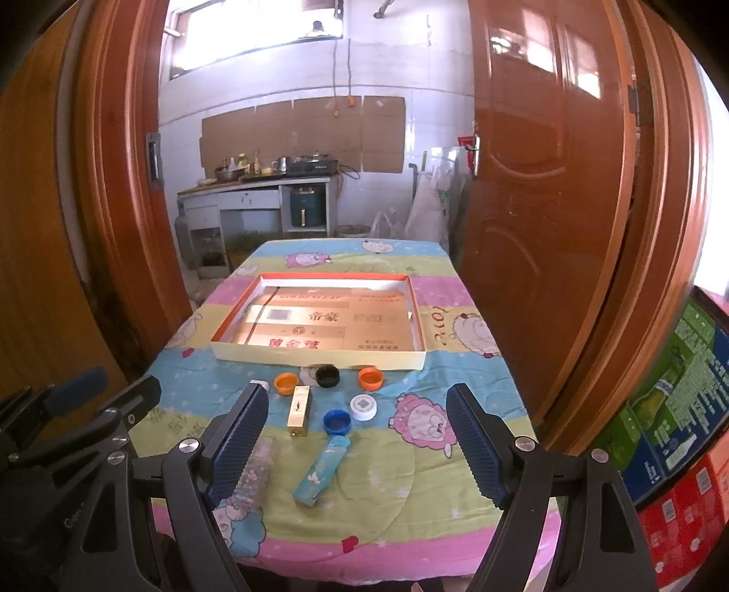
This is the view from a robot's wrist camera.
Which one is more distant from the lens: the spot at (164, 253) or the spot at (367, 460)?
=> the spot at (164, 253)
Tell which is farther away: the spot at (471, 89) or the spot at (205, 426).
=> the spot at (471, 89)
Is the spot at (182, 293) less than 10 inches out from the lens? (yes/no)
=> no
